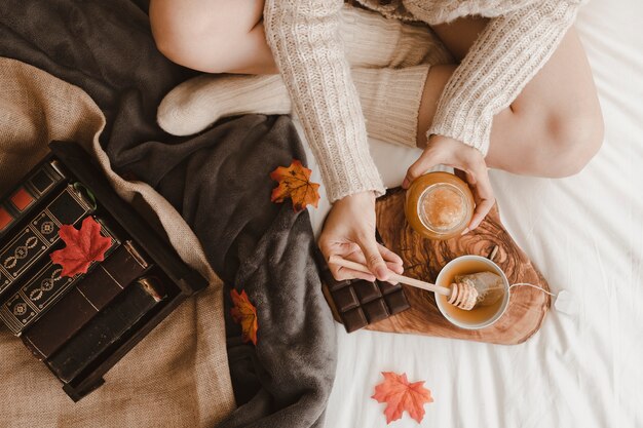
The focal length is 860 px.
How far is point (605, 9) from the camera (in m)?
0.988
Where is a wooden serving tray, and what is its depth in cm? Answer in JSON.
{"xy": [440, 256], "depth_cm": 97.5}
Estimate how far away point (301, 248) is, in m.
0.949
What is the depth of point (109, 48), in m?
0.984
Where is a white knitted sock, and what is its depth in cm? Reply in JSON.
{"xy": [272, 98], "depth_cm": 98.0}
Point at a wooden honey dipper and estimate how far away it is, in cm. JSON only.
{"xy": [452, 293], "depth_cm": 91.5}
